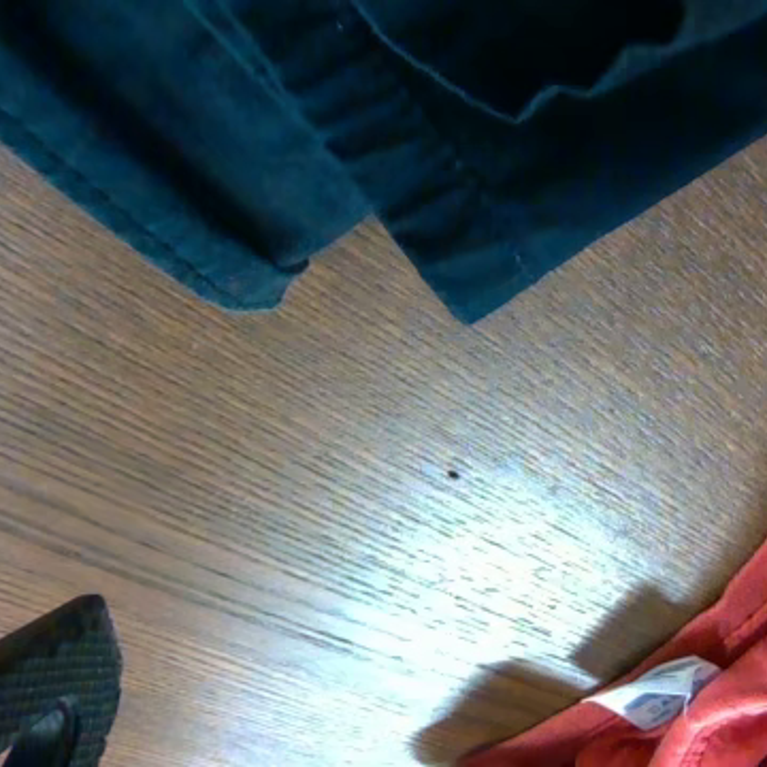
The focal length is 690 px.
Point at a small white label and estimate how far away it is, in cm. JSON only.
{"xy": [648, 702], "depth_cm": 20.3}
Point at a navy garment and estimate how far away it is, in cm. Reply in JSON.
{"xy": [239, 124], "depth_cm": 9.0}
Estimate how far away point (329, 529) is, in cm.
16.6
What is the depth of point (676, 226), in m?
0.139
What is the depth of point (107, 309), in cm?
13.1
